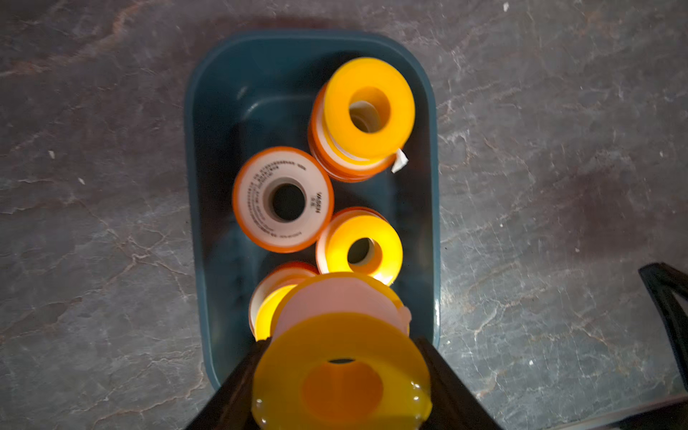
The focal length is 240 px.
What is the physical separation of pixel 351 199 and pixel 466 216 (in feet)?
0.39

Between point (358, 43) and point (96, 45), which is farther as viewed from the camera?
point (96, 45)

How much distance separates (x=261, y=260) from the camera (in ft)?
0.72

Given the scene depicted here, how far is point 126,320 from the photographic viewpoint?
0.701ft

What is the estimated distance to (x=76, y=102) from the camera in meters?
0.20

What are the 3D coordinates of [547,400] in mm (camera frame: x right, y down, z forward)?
(230, 195, 269)

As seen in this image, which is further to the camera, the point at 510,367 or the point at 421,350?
the point at 510,367

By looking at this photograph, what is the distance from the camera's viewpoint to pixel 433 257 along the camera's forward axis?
173 millimetres

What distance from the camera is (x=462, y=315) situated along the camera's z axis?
25.1 centimetres

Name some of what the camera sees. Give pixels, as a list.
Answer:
- yellow sealing tape roll (290,372)

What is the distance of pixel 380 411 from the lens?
0.07m

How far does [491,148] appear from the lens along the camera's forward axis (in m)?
0.24

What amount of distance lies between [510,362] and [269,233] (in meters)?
0.29

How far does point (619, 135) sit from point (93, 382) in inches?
22.29

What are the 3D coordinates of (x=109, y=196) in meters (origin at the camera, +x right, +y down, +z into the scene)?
(-0.198, -0.013, 0.206)

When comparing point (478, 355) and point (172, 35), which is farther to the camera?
point (478, 355)

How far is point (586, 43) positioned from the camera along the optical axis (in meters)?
0.25

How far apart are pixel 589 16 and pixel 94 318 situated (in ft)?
1.79
